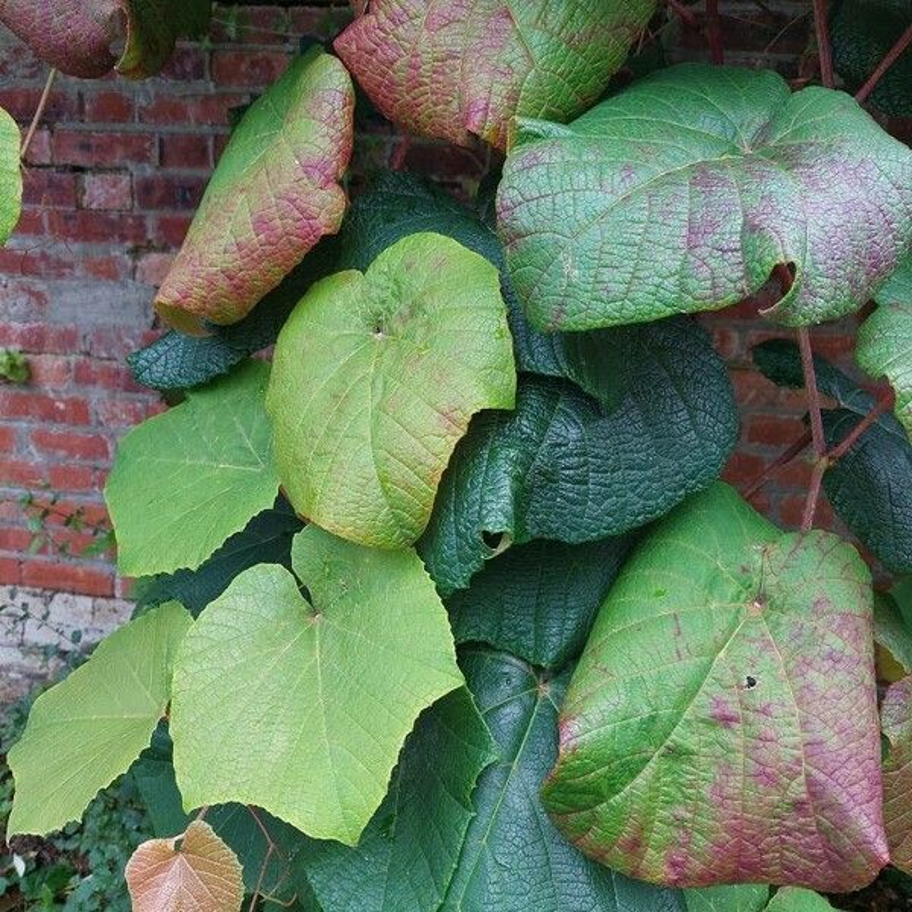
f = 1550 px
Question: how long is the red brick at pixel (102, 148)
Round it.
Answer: About 22 centimeters

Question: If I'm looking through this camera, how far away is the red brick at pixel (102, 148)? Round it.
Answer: About 321 centimeters

